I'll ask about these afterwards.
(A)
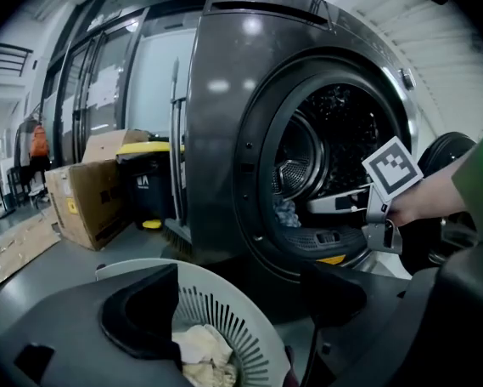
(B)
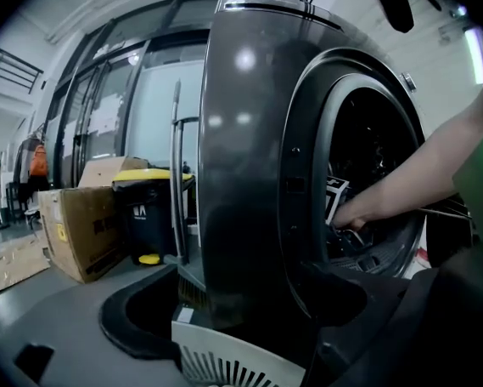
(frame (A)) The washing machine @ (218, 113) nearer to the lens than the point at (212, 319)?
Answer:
yes
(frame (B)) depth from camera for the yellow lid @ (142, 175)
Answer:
roughly 51.1 cm
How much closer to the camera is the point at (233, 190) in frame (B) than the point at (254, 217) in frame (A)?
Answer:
10.8 cm
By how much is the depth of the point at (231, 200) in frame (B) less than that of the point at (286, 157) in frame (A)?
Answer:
55.1 cm
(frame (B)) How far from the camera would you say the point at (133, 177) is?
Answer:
roughly 50.2 cm
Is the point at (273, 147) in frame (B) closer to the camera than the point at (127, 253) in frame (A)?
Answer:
yes
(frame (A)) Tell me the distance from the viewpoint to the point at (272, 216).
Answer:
roughly 19.7 cm
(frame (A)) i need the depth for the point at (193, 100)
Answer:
roughly 13.3 cm
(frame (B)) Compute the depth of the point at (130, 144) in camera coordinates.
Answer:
roughly 110.0 cm
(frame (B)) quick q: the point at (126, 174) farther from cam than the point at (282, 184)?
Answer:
yes
